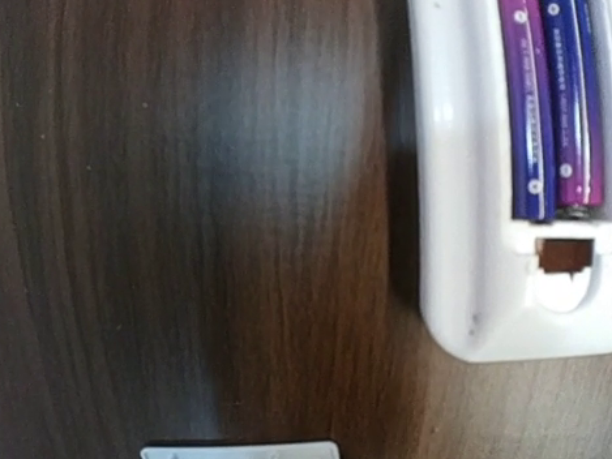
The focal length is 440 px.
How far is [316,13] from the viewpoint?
9.0cm

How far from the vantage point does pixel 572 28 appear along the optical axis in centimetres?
6.6

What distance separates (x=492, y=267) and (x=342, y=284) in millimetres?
35

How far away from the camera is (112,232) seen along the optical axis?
0.10 m

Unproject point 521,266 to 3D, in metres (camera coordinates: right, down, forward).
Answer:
(0.037, 0.006, 0.070)

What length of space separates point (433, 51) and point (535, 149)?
25 mm

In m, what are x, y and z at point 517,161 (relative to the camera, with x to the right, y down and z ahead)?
(0.036, -0.012, 0.069)

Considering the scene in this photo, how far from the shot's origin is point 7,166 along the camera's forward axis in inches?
4.15

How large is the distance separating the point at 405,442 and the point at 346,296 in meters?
0.04

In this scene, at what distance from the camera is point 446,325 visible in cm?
7.6

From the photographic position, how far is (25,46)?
101 millimetres

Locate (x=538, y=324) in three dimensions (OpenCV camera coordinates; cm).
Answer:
(4.2, 1.6, 7.0)

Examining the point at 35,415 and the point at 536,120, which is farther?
the point at 35,415

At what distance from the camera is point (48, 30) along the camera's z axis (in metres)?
0.10

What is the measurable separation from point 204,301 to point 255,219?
0.076 ft

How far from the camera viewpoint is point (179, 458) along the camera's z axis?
0.345ft

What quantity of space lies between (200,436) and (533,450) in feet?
0.29

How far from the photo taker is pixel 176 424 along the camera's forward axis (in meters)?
0.10

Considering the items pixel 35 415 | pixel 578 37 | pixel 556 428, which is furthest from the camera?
pixel 35 415

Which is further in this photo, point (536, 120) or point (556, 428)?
point (556, 428)

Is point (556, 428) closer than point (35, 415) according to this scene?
Yes

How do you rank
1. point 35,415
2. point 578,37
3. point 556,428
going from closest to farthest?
point 578,37, point 556,428, point 35,415

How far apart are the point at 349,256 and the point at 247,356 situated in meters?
0.03
